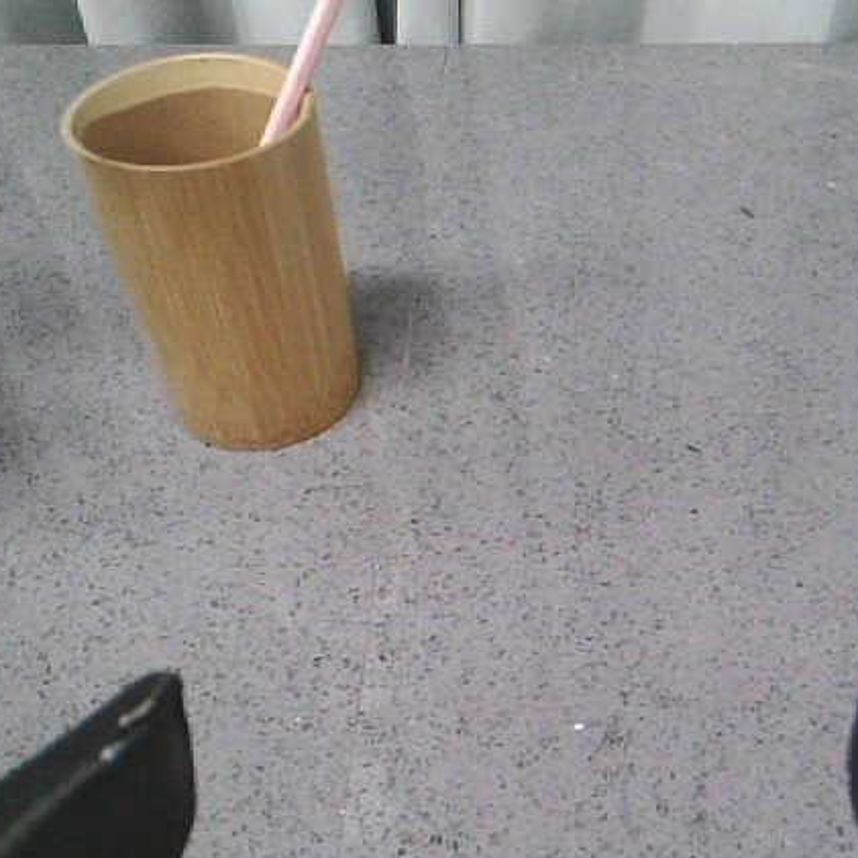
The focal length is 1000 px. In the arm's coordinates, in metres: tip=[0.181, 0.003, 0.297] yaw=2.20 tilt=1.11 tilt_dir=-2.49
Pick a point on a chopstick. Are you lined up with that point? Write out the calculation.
Chopstick: at (304, 62)
Going straight down, the gripper lands: below the image
Gap right in the image ≈ -0.077 m
Gap up in the image ≈ 0.271 m
Image right, in the arm's axes = (cos(yaw), sin(yaw)) = (cos(2.20), sin(2.20)) = (-0.589, 0.808)
Image up, in the arm's axes = (-sin(yaw), cos(yaw)) = (-0.808, -0.589)
Move = gap right * image right + gap up * image up = -0.077 * (-0.589, 0.808) + 0.271 * (-0.808, -0.589) = (-0.174, -0.222) m
New position = tip + move = (0.181, 0.003) + (-0.174, -0.222) = (0.007, -0.219) m
Distance to move = sqrt((-0.174)^2 + (-0.222)^2) = 0.282 m
Lined up (within 0.02 m)? 0.282 >= 0.02, so no
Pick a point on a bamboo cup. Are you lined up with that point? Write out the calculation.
Bamboo cup: at (231, 267)
Going straight down, the gripper lands: below the image
Gap right in the image ≈ -0.107 m
Gap up in the image ≈ 0.225 m
Image right, in the arm's axes = (cos(yaw), sin(yaw)) = (cos(2.20), sin(2.20)) = (-0.589, 0.808)
Image up, in the arm's axes = (-sin(yaw), cos(yaw)) = (-0.808, -0.589)
Move = gap right * image right + gap up * image up = -0.107 * (-0.589, 0.808) + 0.225 * (-0.808, -0.589) = (-0.119, -0.219) m
New position = tip + move = (0.181, 0.003) + (-0.119, -0.219) = (0.062, -0.216) m
Distance to move = sqrt((-0.119)^2 + (-0.219)^2) = 0.249 m
Lined up (within 0.02 m)? 0.249 >= 0.02, so no
